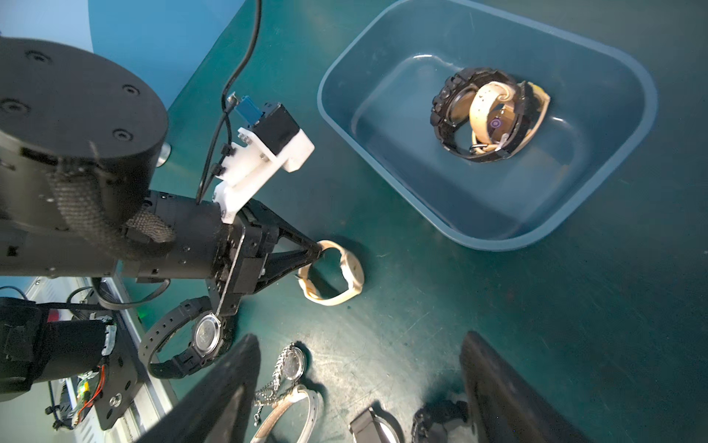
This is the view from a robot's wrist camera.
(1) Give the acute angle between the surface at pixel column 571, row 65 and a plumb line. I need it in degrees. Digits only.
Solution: 10
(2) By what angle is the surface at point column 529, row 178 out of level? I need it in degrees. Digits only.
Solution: 2
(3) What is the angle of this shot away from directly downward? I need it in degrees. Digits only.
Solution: 28
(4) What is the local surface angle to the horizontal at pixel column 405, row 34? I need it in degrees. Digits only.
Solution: 82
